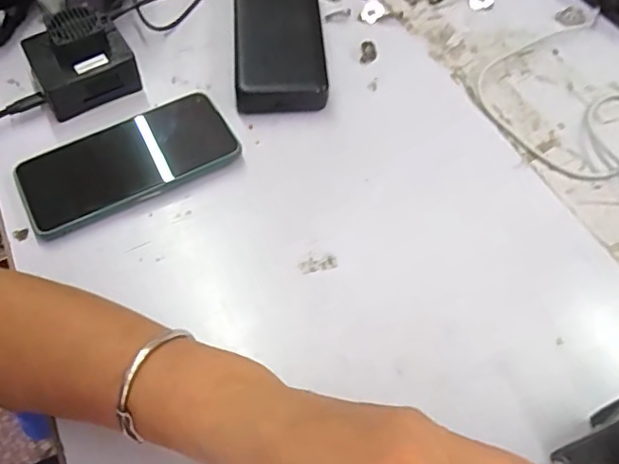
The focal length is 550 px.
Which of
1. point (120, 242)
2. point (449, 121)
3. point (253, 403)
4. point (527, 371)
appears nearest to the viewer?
point (253, 403)

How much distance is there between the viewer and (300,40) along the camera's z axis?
0.46 m

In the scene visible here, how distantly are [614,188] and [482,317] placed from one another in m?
0.15

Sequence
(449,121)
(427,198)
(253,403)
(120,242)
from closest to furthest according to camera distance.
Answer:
(253,403), (120,242), (427,198), (449,121)

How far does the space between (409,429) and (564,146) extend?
32.2 centimetres

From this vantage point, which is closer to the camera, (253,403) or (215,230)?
(253,403)

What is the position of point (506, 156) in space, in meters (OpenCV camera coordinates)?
(0.143, -0.054, 0.441)

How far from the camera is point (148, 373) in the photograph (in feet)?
0.77

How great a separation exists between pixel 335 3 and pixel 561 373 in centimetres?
36.9

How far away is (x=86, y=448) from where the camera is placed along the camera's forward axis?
0.30 m

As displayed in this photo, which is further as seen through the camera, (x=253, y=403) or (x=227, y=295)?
(x=227, y=295)

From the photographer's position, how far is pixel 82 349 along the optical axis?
0.813 feet

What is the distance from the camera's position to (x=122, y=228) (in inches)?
15.19

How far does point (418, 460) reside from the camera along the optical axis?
0.599 feet

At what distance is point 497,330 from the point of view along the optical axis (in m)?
0.36

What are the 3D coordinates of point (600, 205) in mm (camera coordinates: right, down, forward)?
(199, -16, 418)

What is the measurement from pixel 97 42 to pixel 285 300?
25.8cm

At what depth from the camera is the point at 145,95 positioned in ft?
1.50

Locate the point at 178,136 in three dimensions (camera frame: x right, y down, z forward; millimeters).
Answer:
(-104, -74, 430)

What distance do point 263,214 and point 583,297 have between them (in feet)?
0.70

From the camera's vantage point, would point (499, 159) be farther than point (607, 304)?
Yes

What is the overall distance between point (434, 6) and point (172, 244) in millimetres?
333

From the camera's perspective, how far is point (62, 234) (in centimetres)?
37.7
